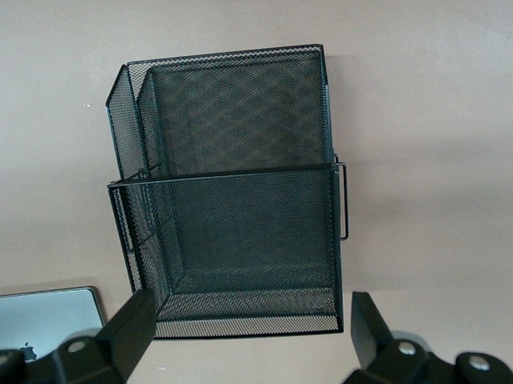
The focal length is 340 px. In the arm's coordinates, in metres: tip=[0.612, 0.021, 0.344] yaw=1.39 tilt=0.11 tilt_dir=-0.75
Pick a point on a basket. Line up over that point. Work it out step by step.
Basket: pixel (225, 196)
Spot straight below the gripper: (282, 169)
Offset right in the image ≈ -0.088 m
Offset up in the image ≈ -0.041 m
Image right, in the arm's axes = (cos(yaw), sin(yaw)) = (cos(1.39), sin(1.39)) = (0.180, 0.984)
Image up, in the arm's axes = (-sin(yaw), cos(yaw)) = (-0.984, 0.180)
Move = offset right × image right + offset up × image up = -0.088 × (0.180, 0.984) + (-0.041) × (-0.984, 0.180) = (0.025, -0.094) m
Goal = tip + move = (0.612, 0.021) + (0.025, -0.094) = (0.637, -0.073) m
Distance to move = √(0.025² + (-0.094)²) = 0.097 m
Lined up to begin with (within 0.02 m)? 0.097 ≥ 0.02, so no
